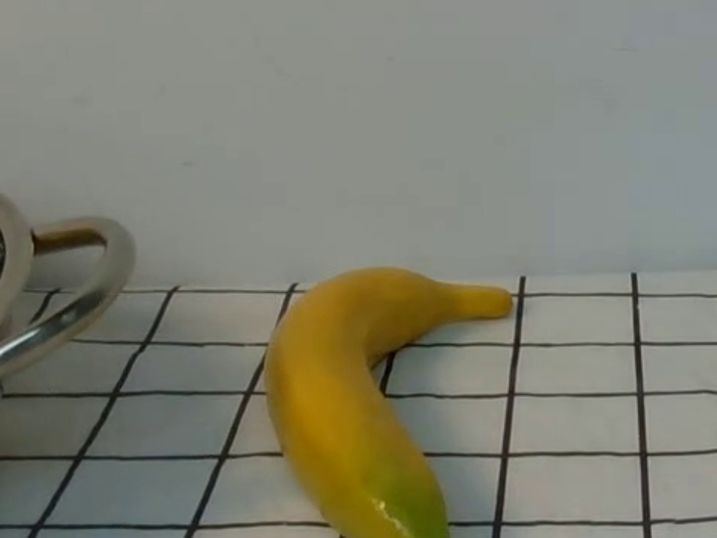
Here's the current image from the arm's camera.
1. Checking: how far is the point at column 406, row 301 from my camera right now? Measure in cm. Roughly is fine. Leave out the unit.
53
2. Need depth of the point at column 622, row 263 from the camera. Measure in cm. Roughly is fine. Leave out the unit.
59
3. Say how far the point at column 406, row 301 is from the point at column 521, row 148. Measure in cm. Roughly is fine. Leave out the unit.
9
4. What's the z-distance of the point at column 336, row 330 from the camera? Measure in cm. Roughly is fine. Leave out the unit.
49
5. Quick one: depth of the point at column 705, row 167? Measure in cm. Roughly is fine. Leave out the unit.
57
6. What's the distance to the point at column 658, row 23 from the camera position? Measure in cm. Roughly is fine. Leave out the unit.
55
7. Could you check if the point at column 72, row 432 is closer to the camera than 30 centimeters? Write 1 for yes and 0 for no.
0
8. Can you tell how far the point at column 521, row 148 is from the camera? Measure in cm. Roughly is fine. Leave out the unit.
57
